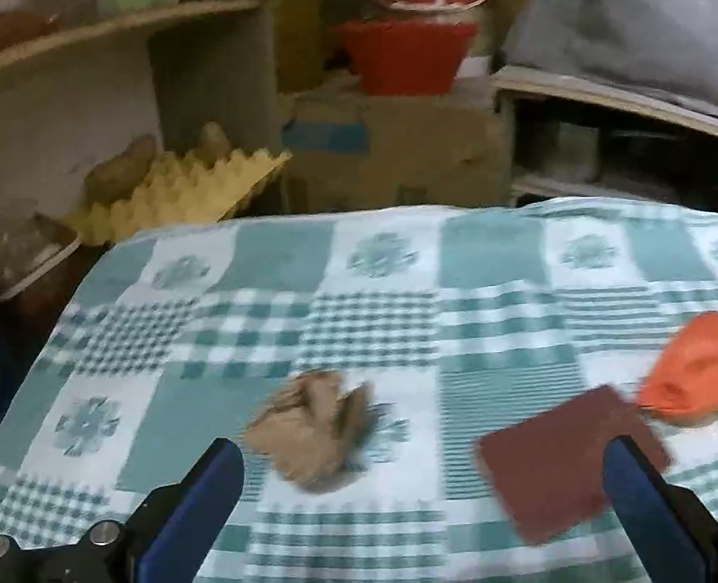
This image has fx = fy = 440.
**what is distance of the point at (682, 341) to the camera**
7.8 inches

**the depth at the point at (155, 528)?**
2.8 inches

**Guess how far the point at (377, 424) is from the lens.**
7.9 inches

**What's the z-distance of the point at (363, 329) from the camera?**
10.2 inches

**I'd like to know which is nearer the camera: the point at (540, 566) or the point at (422, 242).**
The point at (540, 566)

**how far away is the point at (155, 528) from the point at (540, 566)**
5.5 inches

